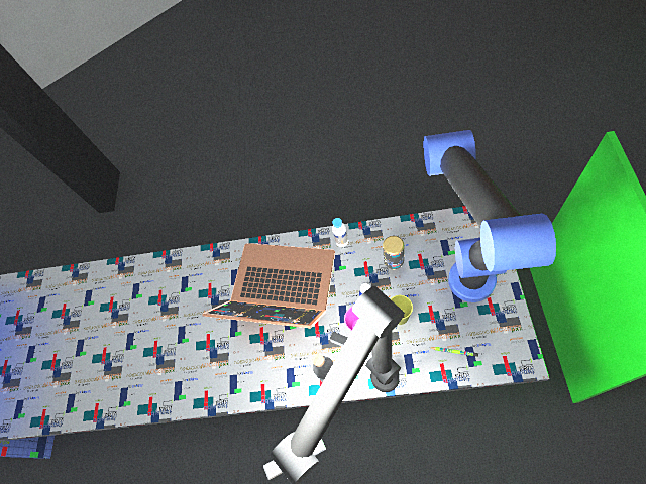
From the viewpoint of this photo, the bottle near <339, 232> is 4.8 feet away.
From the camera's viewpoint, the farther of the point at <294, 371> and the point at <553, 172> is the point at <553, 172>.
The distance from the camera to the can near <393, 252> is 4.6 feet.
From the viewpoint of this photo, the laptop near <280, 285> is 5.0 feet away.
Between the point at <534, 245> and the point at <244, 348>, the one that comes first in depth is the point at <534, 245>.
